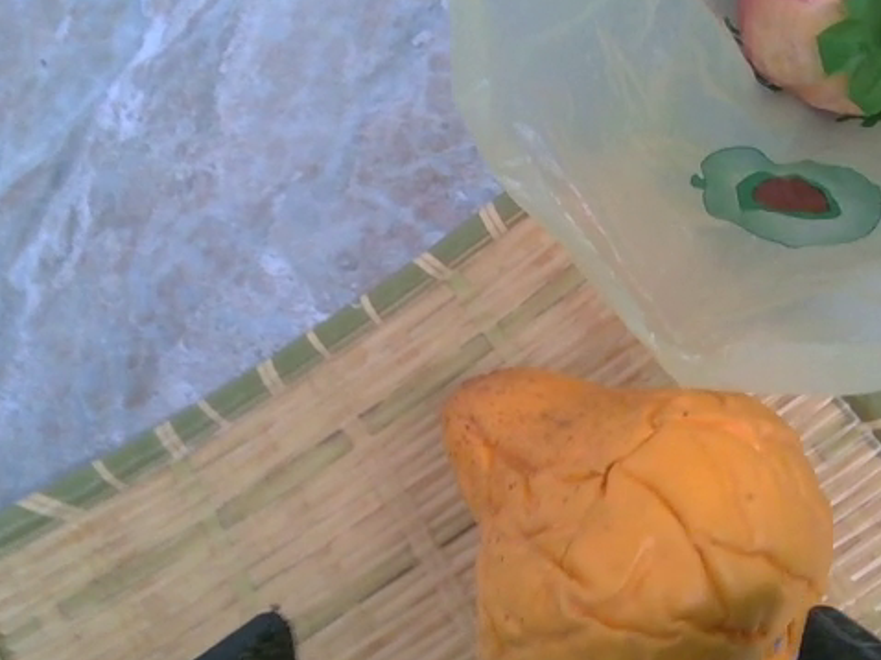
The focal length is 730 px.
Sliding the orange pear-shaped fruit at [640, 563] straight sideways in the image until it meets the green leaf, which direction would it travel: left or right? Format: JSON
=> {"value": "right"}
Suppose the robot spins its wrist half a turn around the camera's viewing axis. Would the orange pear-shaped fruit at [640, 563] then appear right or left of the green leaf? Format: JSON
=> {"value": "right"}
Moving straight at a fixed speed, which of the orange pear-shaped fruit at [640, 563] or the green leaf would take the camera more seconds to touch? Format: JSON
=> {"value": "the green leaf"}
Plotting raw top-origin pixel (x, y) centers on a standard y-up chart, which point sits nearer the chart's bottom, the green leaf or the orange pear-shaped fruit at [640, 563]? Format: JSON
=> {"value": "the green leaf"}
